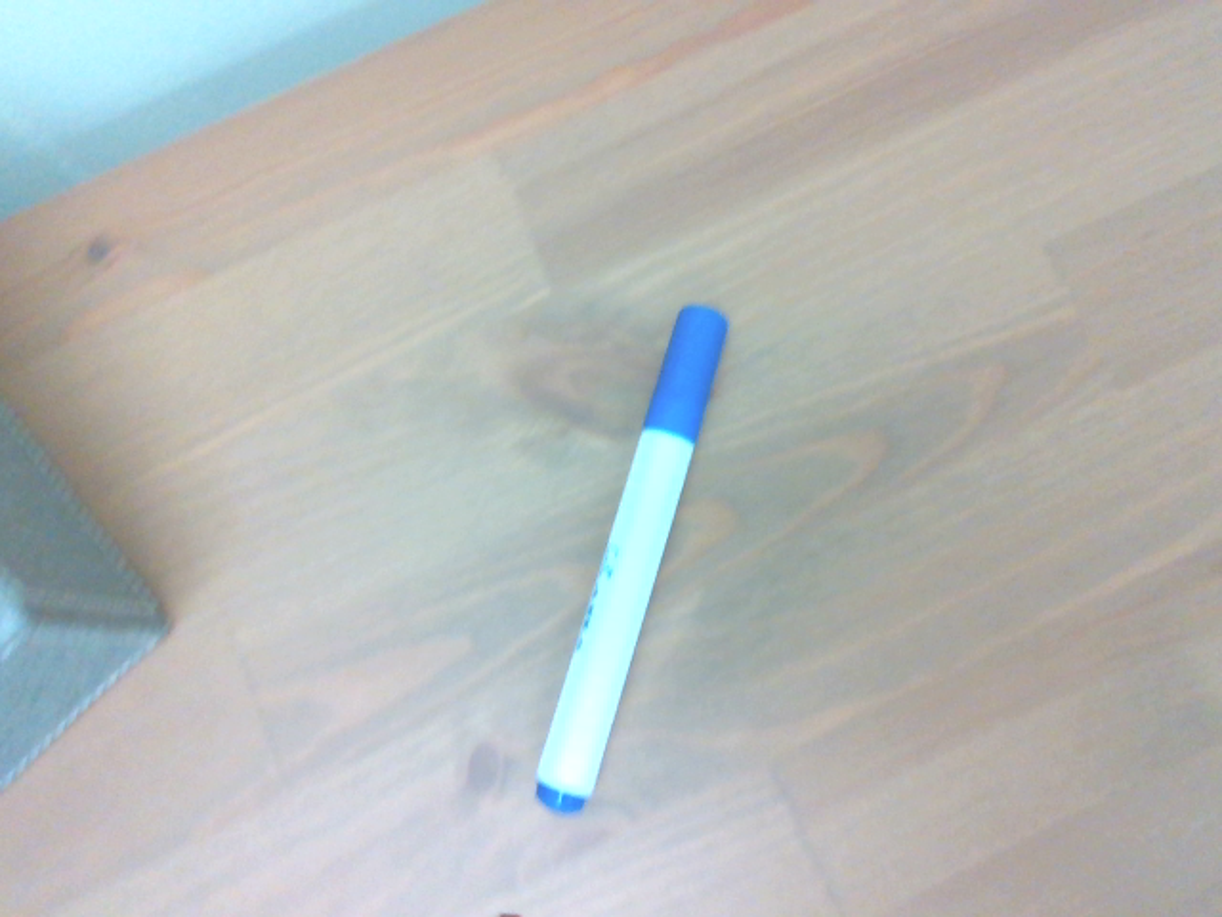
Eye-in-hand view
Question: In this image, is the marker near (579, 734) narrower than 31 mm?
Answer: Yes

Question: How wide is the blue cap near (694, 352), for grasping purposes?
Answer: 14 mm

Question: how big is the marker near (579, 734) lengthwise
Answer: 140 mm

